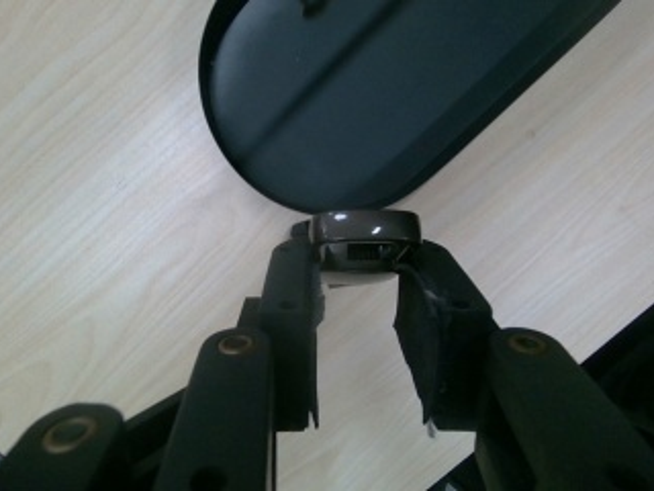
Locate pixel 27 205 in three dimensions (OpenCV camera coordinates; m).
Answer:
(-0.184, -0.024, 0.265)

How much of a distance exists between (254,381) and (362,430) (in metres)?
0.28

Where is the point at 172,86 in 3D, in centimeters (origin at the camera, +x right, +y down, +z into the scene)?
(-9.2, -9.4, 26.1)

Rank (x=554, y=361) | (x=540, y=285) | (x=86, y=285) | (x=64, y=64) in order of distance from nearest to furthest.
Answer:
(x=554, y=361), (x=64, y=64), (x=86, y=285), (x=540, y=285)

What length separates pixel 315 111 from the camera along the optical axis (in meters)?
0.27

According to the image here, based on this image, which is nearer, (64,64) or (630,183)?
(64,64)

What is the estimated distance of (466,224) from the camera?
0.29 meters

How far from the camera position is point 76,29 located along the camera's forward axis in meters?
0.25

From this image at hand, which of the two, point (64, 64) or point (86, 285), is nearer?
point (64, 64)

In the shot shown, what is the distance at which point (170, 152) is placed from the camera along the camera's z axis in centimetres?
26.8

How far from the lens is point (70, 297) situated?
0.28 m

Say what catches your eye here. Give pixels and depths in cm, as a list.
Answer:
- tray (291,154): 27.4 cm

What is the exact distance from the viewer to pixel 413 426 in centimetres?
31.4

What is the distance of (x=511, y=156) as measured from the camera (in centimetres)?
28.7

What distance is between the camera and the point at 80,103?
258mm

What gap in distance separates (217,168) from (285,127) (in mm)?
48

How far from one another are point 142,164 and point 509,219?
0.776ft

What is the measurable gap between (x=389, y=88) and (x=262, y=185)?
97 mm
